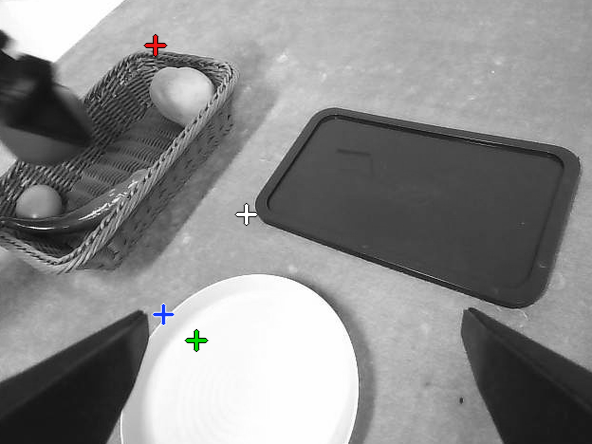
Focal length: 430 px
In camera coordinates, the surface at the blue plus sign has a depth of 39.8 cm.
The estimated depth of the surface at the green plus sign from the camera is 36.5 cm.
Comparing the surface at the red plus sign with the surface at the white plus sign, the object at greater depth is the surface at the red plus sign.
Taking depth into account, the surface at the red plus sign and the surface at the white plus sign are 41.4 cm apart.
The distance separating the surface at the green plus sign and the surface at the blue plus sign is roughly 5.2 cm.
